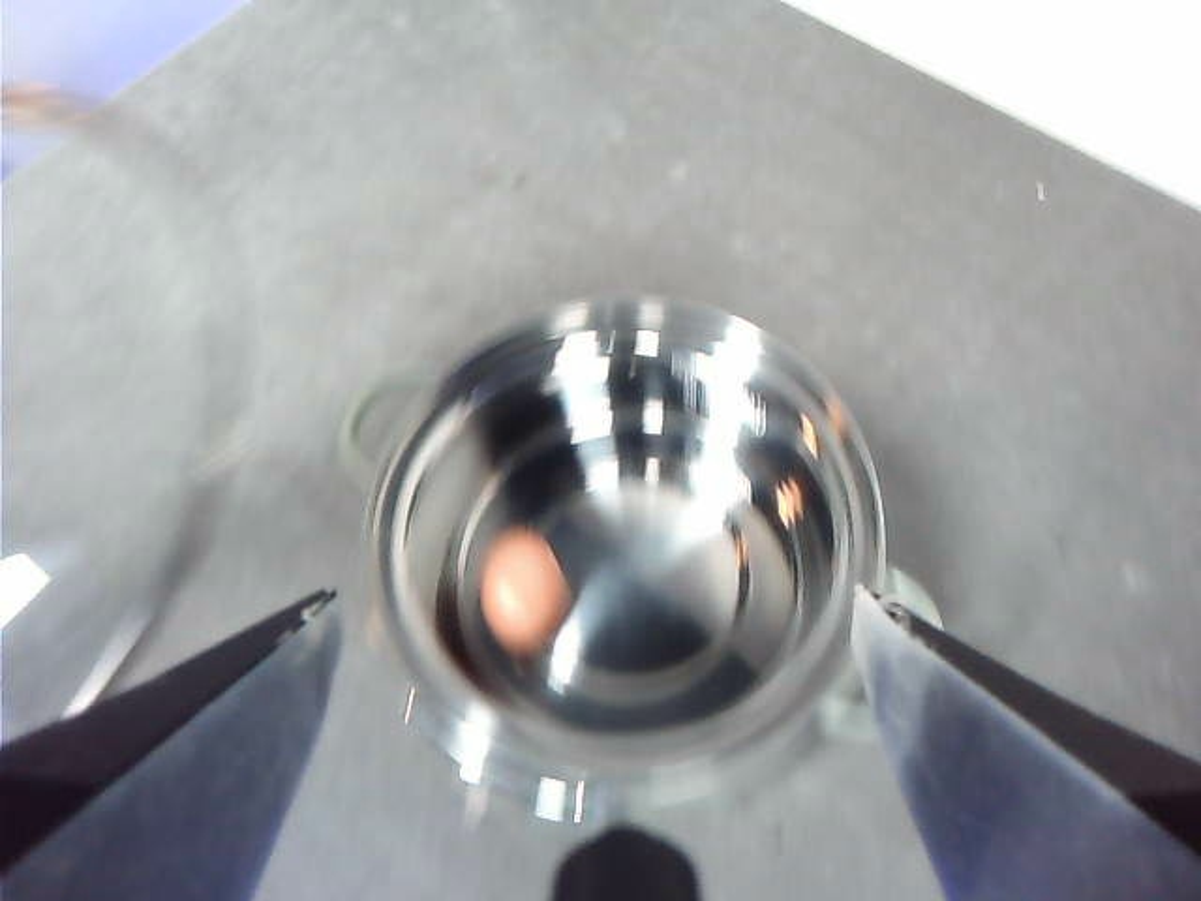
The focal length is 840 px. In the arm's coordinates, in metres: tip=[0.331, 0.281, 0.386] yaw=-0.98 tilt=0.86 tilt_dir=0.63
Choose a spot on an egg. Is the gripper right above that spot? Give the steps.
Egg: at (524, 586)
Going straight down, the gripper lands at: (636, 788)
Offset right in the picture ~ -0.059 m
Offset up in the picture ~ 0.104 m
Picture right, in the arm's axes = (cos(yaw), sin(yaw)) = (cos(-0.98), sin(-0.98)) = (0.557, -0.830)
Picture up, in the arm's axes = (-sin(yaw), cos(yaw)) = (0.830, 0.557)
Move = offset right * picture right + offset up * picture up = -0.059 * (0.557, -0.830) + 0.104 * (0.830, 0.557) = (0.053, 0.107) m
Target = tip + move = (0.331, 0.281) + (0.053, 0.107) = (0.384, 0.388) m
Distance to move = sqrt(0.053**2 + 0.107**2) = 0.119 m
Lined up (within 0.02 m)? 0.119 >= 0.02, so no
